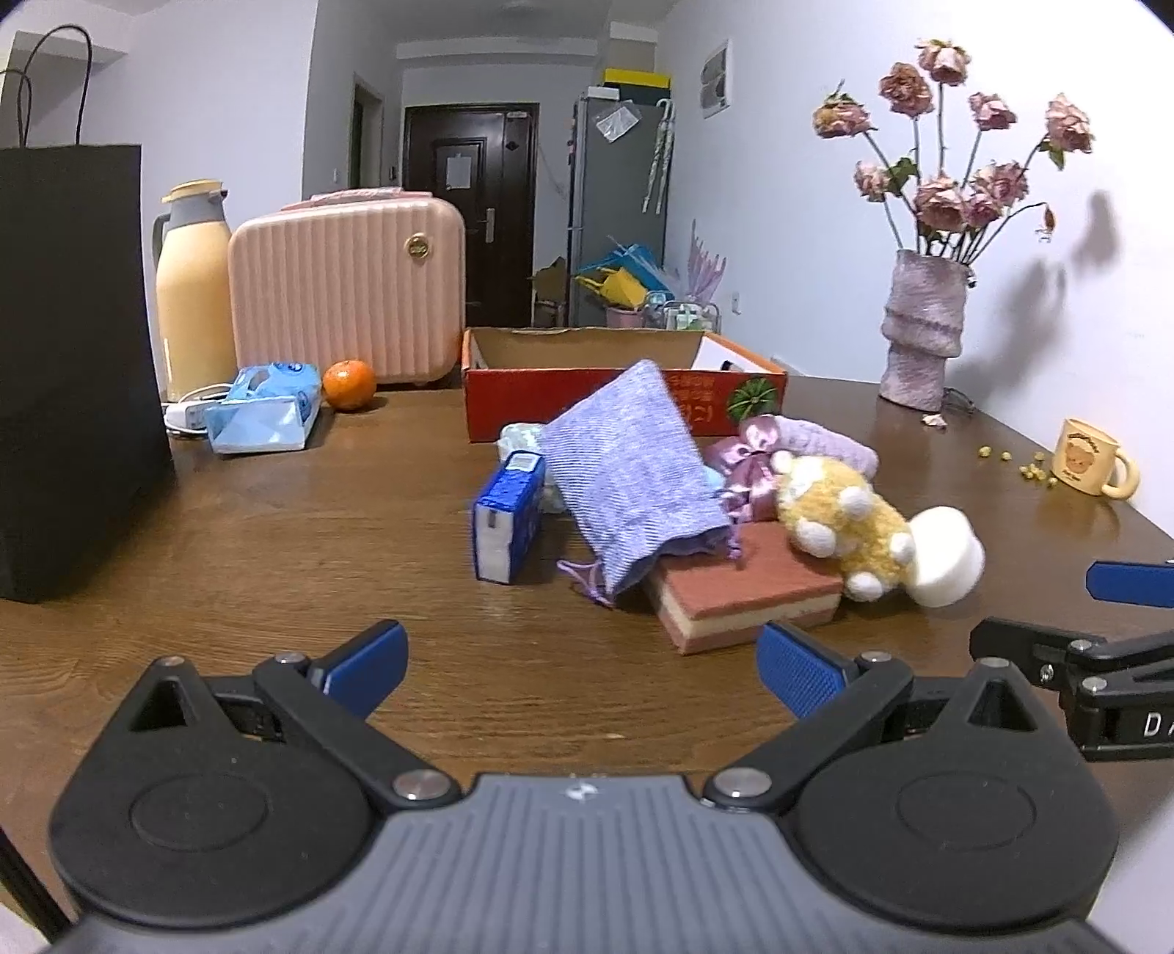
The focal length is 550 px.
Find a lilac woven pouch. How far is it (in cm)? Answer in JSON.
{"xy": [625, 465], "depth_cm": 30.3}
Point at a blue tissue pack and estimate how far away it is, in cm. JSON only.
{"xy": [507, 511], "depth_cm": 28.7}
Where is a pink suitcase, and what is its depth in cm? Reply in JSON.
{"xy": [340, 276], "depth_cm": 56.2}
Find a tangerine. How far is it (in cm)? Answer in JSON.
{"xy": [348, 382], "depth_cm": 55.2}
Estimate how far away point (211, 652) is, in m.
0.234
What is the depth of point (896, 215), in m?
0.983
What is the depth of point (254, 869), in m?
0.038
